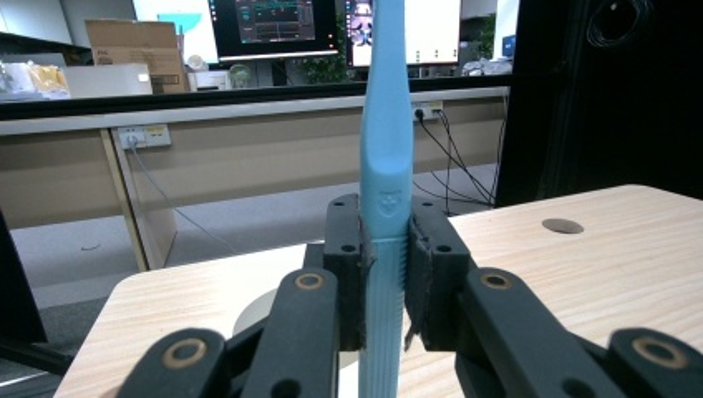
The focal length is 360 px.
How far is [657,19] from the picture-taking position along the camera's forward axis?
1001 mm

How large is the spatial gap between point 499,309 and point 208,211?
98.08 inches

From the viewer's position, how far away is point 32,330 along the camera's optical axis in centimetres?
103.0

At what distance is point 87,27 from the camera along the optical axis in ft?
4.979

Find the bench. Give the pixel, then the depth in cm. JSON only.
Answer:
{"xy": [579, 256], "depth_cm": 40.6}

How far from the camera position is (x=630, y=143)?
1.112 m

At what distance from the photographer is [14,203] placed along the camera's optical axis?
1373 mm

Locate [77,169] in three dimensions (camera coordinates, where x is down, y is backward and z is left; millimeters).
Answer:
(-114, -1388, 1069)

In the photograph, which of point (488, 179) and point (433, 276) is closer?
point (433, 276)

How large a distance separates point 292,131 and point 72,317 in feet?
3.749

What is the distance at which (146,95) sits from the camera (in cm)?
93.3

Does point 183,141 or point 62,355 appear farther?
point 183,141

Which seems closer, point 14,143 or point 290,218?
point 14,143

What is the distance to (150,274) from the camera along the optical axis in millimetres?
415

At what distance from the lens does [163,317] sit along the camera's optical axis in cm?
34.0

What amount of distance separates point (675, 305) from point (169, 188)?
158.7 centimetres

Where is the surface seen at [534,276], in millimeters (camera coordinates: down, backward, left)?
(80, -373, -190)

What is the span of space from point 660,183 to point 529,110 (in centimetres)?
45.8
